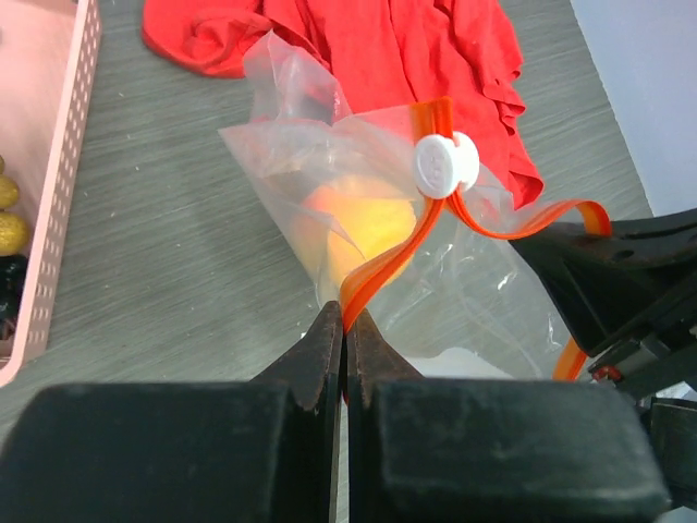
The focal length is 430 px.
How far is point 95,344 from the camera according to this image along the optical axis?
0.318m

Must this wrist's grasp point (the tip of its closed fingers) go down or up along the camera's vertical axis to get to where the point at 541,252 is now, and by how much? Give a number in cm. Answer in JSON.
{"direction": "up", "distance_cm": 2.3}

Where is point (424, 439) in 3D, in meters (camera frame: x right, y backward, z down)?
(0.006, -0.032, 0.013)

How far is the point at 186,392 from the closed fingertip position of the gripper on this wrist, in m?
0.116

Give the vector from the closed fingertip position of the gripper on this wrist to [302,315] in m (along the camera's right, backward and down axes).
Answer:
(-0.039, -0.230, 0.029)

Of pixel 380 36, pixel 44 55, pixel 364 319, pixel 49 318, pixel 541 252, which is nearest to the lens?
pixel 364 319

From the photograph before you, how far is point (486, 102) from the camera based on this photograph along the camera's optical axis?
452mm

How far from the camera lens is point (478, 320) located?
397mm

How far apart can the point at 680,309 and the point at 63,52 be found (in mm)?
432

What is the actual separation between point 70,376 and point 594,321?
1.132 ft

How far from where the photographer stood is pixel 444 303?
0.386 metres

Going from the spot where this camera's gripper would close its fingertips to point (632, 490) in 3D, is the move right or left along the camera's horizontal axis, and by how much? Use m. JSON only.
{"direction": "right", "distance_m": 0.022}

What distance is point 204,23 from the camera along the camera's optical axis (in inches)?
13.67

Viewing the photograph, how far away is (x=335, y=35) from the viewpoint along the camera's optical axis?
38.2 cm

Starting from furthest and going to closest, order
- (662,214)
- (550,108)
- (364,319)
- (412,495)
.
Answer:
(662,214), (550,108), (364,319), (412,495)

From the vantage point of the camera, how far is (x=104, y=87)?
0.344 meters

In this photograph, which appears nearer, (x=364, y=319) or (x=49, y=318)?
(x=364, y=319)

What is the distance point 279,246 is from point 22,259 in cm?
18.5

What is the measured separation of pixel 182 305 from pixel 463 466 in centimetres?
34.5

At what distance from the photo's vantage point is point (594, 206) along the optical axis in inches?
7.99

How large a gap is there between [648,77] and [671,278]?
551 millimetres

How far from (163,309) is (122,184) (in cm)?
10.6

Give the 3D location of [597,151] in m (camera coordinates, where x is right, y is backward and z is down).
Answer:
(0.323, -0.551, -0.145)

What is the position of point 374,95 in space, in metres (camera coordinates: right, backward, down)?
(0.024, -0.415, -0.163)

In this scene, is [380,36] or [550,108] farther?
[550,108]

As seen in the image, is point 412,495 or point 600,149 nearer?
point 412,495

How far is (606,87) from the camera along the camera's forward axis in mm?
576
